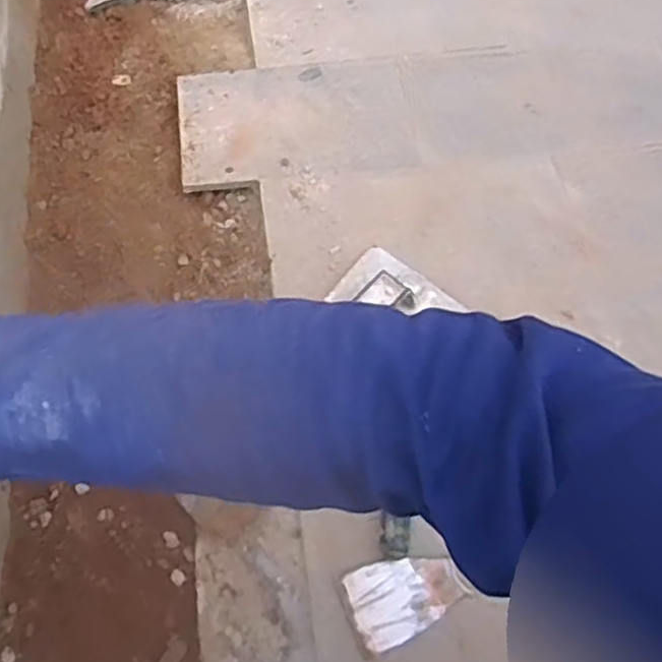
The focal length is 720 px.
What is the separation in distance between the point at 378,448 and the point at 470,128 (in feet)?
2.008

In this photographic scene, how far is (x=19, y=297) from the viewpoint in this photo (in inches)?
26.93

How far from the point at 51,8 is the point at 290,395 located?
0.802 m

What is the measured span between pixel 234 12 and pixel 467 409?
77.1 centimetres

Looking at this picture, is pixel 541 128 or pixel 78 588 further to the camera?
pixel 541 128

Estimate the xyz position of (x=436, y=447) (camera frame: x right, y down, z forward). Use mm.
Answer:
(31, 34, 234)

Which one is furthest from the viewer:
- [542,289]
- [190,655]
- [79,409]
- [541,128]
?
[541,128]

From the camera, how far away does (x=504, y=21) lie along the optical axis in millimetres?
823

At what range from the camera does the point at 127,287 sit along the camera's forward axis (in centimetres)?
70.9

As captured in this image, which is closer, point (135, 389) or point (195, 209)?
point (135, 389)

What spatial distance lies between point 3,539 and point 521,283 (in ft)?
1.698

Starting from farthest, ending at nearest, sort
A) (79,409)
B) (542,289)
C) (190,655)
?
(542,289) > (190,655) > (79,409)

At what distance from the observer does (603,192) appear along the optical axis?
0.766 m

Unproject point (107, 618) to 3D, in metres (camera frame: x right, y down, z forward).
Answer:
(-0.184, 0.230, 0.599)

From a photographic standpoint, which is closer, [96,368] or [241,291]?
[96,368]

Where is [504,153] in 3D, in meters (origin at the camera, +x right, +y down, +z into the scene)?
(0.181, -0.191, 0.773)

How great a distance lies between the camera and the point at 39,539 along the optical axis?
0.612 m

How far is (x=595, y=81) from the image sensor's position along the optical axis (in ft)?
2.685

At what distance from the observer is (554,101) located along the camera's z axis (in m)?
0.804

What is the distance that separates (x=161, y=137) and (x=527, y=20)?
1.453ft

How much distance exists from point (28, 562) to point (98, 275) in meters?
0.278

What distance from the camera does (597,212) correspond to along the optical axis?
0.760 meters

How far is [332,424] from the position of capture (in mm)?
237
